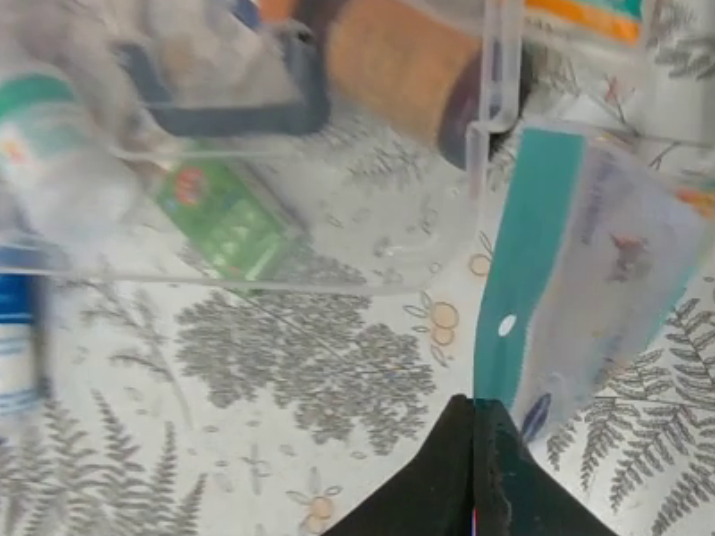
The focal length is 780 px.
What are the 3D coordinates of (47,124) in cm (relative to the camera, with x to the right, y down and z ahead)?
(-12.1, -5.6, 33.3)

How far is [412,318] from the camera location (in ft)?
0.989

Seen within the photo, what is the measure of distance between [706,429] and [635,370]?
0.032m

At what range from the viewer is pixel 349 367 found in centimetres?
31.3

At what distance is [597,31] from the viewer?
0.779ft

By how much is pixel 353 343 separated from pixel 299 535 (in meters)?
0.084

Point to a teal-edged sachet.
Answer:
[594,267]

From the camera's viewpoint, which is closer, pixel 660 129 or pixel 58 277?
pixel 660 129

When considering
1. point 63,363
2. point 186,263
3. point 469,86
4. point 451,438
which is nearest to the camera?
point 451,438

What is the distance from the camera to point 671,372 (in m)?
0.256

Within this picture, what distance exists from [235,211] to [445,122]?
0.102 m

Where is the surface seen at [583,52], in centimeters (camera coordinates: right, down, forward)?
(7.1, -6.8, 23.9)

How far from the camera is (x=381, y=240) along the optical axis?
0.308 m

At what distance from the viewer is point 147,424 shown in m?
0.359

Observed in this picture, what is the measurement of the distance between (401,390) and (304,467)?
0.055 meters

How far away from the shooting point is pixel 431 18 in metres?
0.254

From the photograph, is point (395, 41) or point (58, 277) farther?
point (58, 277)

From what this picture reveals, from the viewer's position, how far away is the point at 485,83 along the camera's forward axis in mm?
246
